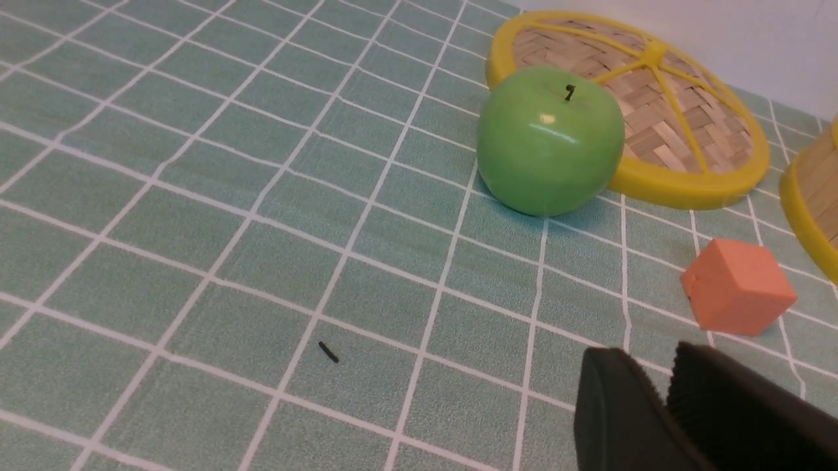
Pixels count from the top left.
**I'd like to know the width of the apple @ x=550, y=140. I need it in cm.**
8 centimetres

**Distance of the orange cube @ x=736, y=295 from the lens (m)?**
0.29 metres

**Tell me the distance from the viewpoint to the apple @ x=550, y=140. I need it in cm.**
29 centimetres

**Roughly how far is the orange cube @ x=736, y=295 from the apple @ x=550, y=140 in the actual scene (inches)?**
5 inches

